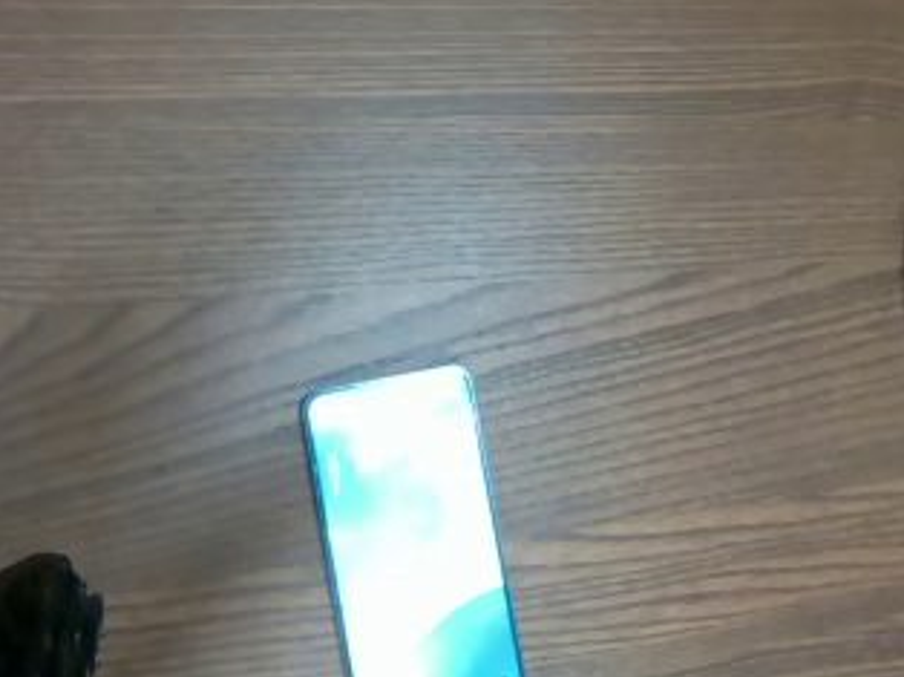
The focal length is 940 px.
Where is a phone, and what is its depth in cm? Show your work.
Pixel: (390, 430)
Endpoints: (332, 576), (500, 547)
Size in the image = sqrt((500 - 332)**2 + (576 - 547)**2) = 170 px
True size ~ 7.4 cm
Depth = focal length * true size / size in the image = 940 * 7.4 / 170 = 40.9 cm
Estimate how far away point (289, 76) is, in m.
0.43
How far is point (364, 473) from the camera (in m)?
0.41
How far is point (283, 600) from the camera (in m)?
0.40
